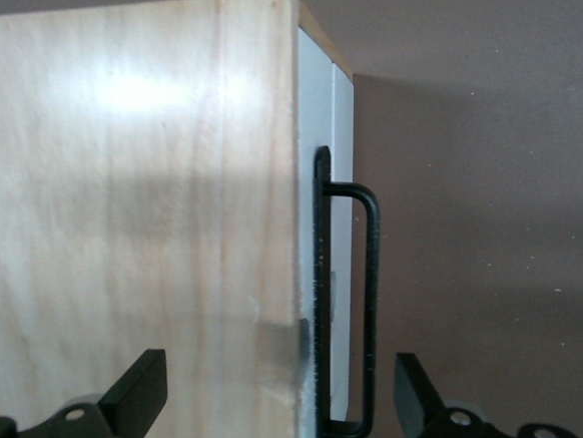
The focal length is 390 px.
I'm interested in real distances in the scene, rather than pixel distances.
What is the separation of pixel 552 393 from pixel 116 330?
1.264ft

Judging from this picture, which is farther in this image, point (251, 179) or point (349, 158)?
point (349, 158)

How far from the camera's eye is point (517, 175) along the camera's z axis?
0.330m

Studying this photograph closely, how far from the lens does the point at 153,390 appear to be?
14.0cm

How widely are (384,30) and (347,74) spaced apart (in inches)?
2.70

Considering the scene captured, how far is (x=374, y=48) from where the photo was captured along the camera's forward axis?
34.5 cm

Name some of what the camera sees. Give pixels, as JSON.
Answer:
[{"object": "closed drawer", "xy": [342, 163]}]

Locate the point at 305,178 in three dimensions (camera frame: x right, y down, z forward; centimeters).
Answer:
(0.7, -1.9, 18.6)

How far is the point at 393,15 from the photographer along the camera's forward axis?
1.104 ft

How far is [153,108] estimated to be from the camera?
0.597ft

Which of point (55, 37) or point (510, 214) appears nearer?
point (55, 37)

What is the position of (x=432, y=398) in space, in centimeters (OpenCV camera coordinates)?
(4.3, 5.5, 11.5)

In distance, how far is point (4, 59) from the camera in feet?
0.653

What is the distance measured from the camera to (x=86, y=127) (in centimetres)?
19.4

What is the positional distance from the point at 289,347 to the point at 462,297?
0.786 feet

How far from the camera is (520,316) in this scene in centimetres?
34.9

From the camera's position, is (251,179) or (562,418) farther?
(562,418)

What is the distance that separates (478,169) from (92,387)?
0.334 m
